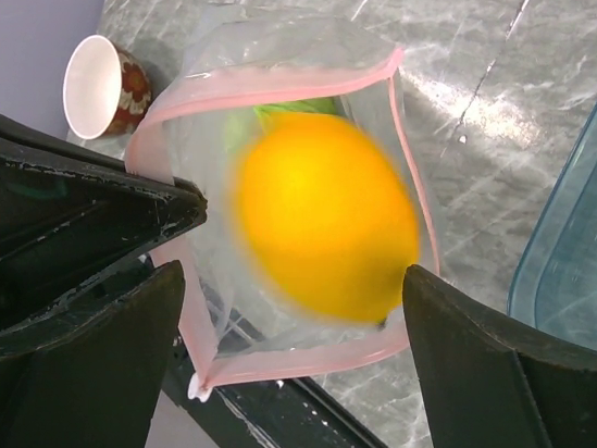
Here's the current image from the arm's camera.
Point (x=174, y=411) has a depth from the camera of 51 centimetres.
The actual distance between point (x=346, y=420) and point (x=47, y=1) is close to 62 centimetres.
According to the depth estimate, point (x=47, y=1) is 55 centimetres from the camera.
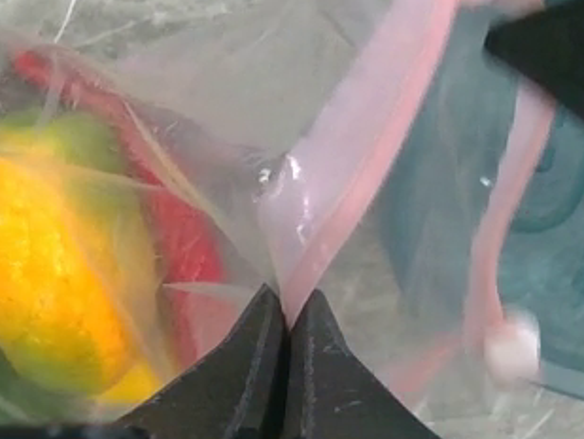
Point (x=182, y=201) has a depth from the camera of 29 centimetres.
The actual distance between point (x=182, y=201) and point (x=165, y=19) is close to 15 centimetres.
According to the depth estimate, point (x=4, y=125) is 29 centimetres from the camera.
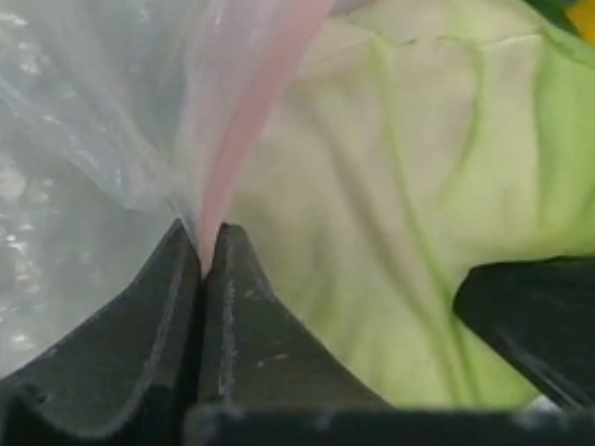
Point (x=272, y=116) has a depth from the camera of 16 centimetres.
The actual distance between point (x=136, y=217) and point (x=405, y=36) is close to 16 centimetres.
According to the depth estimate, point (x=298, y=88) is 16 centimetres from the camera.
